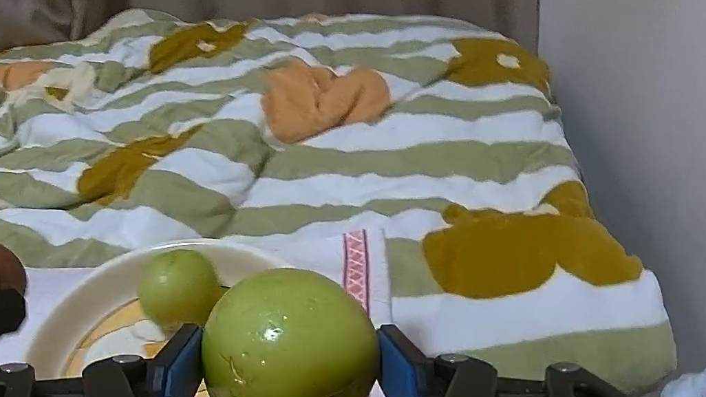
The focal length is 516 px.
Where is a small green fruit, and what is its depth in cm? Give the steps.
Pixel: (179, 287)
Edge pixels: (141, 310), (216, 269)
Size in the image = sqrt((216 - 141)**2 + (310 - 269)**2) = 85 px
Physical size ~ 5.4 cm
Depth = focal length * physical size / size in the image = 516 * 5.4 / 85 = 32.8 cm
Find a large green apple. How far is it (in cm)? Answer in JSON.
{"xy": [289, 356], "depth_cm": 11.7}
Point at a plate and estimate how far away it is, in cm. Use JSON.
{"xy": [58, 319], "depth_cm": 31.4}
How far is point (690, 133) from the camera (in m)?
0.558
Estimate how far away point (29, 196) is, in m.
0.774
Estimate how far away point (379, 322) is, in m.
0.315
